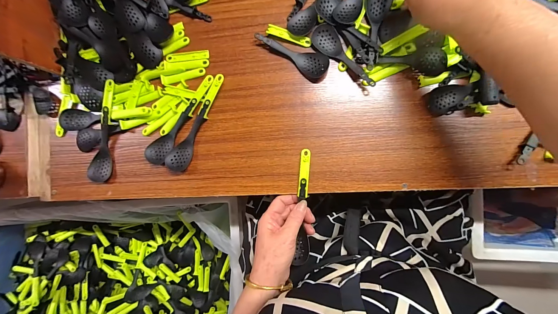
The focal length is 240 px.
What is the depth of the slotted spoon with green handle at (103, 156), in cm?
43.0
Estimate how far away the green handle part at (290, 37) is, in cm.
40.0
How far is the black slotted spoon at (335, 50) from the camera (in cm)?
38.2
